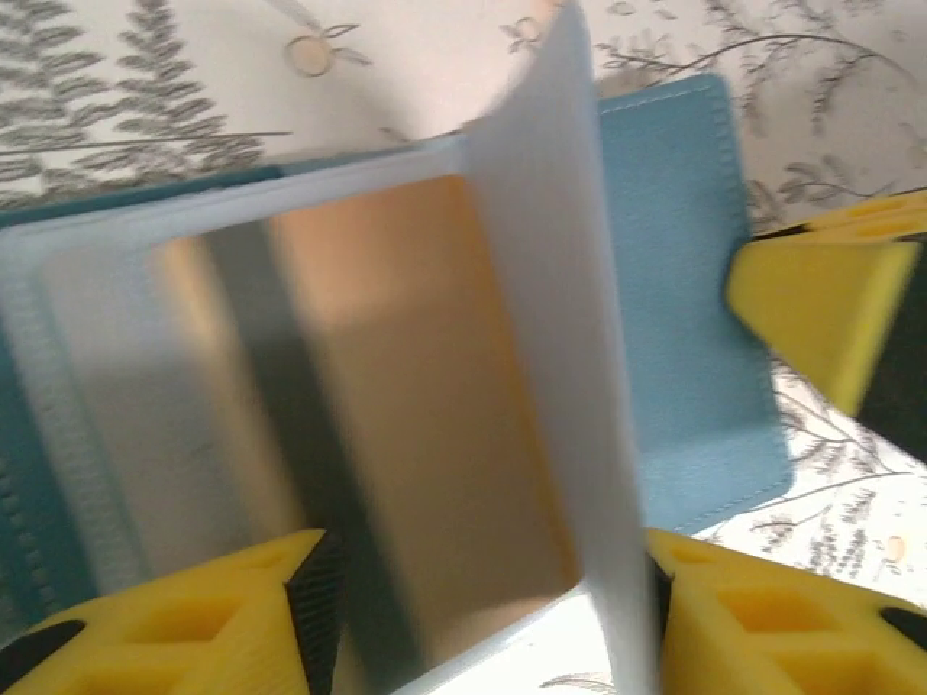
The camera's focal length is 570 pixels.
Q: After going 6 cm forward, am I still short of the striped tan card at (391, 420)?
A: no
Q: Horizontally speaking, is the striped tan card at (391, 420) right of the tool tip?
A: no
